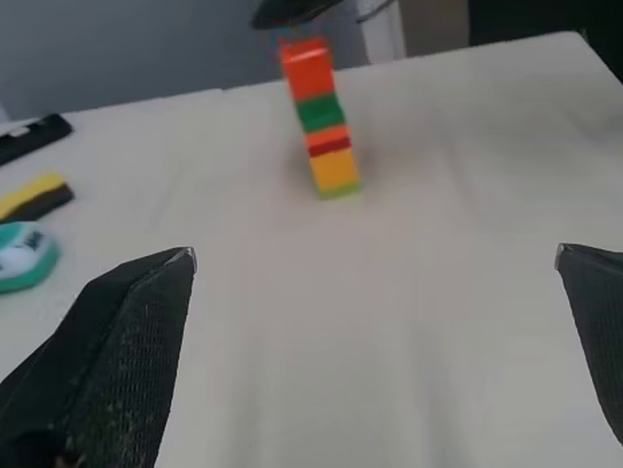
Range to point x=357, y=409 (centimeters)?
approximately 25.0 cm

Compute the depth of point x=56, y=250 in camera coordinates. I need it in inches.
approximately 15.9 in

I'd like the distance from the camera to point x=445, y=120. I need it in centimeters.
approximately 43.7 cm

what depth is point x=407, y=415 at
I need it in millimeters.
approximately 241 mm

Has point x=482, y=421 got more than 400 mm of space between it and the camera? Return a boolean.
false

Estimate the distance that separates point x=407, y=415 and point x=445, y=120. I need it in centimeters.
approximately 27.3 cm

